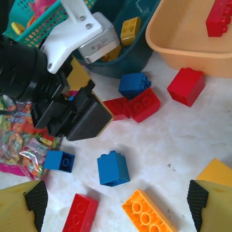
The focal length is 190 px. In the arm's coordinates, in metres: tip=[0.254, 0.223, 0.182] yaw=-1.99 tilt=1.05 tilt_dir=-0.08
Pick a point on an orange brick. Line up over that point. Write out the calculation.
Orange brick: at (148, 218)
Going straight down, the gripper lands at: (190, 207)
Error right in the picture ≈ -0.047 m
Error up in the picture ≈ -0.011 m
Picture right, in the arm's axes = (cos(yaw), sin(yaw)) = (cos(-1.99), sin(-1.99)) = (-0.407, -0.913)
Picture up, in the arm's axes = (-sin(yaw), cos(yaw)) = (0.913, -0.407)
Move = error right × picture right + error up × picture up = -0.047 × (-0.407, -0.913) + (-0.011) × (0.913, -0.407) = (0.009, 0.047) m
Goal = tip + move = (0.254, 0.223) + (0.009, 0.047) = (0.263, 0.270) m
Length of the move = √(0.009² + 0.047²) = 0.048 m
Already lined up (within 0.02 m)? 0.048 ≥ 0.02, so no
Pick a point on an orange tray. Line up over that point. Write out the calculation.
Orange tray: at (194, 60)
Going straight down, the gripper lands at: (190, 207)
Error right in the picture ≈ 0.048 m
Error up in the picture ≈ 0.164 m
Picture right, in the arm's axes = (cos(yaw), sin(yaw)) = (cos(-1.99), sin(-1.99)) = (-0.407, -0.913)
Picture up, in the arm's axes = (-sin(yaw), cos(yaw)) = (0.913, -0.407)
Move = error right × picture right + error up × picture up = 0.048 × (-0.407, -0.913) + 0.164 × (0.913, -0.407) = (0.130, -0.111) m
Goal = tip + move = (0.254, 0.223) + (0.130, -0.111) = (0.384, 0.112) m
Length of the move = √(0.130² + (-0.111)²) = 0.171 m
Already lined up (within 0.02 m)? 0.171 ≥ 0.02, so no
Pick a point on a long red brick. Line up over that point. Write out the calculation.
Long red brick: at (221, 16)
Going straight down, the gripper lands at: (190, 207)
Error right in the picture ≈ 0.095 m
Error up in the picture ≈ 0.236 m
Picture right, in the arm's axes = (cos(yaw), sin(yaw)) = (cos(-1.99), sin(-1.99)) = (-0.407, -0.913)
Picture up, in the arm's axes = (-sin(yaw), cos(yaw)) = (0.913, -0.407)
Move = error right × picture right + error up × picture up = 0.095 × (-0.407, -0.913) + 0.236 × (0.913, -0.407) = (0.177, -0.183) m
Goal = tip + move = (0.254, 0.223) + (0.177, -0.183) = (0.431, 0.040) m
Length of the move = √(0.177² + (-0.183)²) = 0.255 m
Already lined up (within 0.02 m)? 0.255 ≥ 0.02, so no
